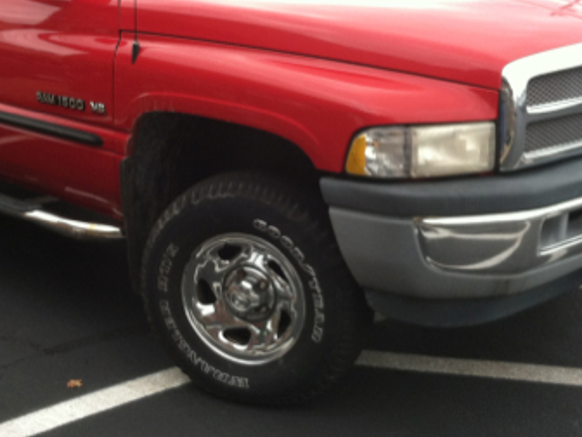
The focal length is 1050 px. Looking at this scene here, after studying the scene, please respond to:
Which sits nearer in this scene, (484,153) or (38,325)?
(484,153)

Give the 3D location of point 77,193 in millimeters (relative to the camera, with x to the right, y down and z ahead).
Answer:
(-849, -99, 4140)

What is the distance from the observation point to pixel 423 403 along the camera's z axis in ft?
12.3

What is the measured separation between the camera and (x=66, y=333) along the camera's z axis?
14.1ft

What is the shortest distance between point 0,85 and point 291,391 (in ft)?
5.70

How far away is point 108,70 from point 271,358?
3.83 ft

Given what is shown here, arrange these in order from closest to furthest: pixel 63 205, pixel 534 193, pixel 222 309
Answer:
1. pixel 534 193
2. pixel 222 309
3. pixel 63 205

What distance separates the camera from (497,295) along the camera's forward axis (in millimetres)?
3183

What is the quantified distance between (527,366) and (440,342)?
1.20 ft

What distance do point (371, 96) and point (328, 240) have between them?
491 mm

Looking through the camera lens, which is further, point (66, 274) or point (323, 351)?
point (66, 274)

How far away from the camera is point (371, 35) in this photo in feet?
10.5

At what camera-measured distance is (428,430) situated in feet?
11.7

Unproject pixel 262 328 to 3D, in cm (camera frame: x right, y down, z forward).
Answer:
(-10, 37, 359)

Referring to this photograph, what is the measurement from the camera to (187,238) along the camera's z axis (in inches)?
141

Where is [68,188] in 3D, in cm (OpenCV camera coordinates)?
(-89, -12, 416)

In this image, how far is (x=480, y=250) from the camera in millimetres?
3062

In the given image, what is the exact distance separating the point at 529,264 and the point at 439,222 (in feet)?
1.02

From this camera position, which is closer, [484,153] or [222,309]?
[484,153]

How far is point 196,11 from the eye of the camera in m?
3.52

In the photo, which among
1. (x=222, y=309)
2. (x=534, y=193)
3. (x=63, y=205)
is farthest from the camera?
(x=63, y=205)

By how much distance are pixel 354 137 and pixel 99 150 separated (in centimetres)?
119

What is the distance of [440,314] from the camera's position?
3213 millimetres
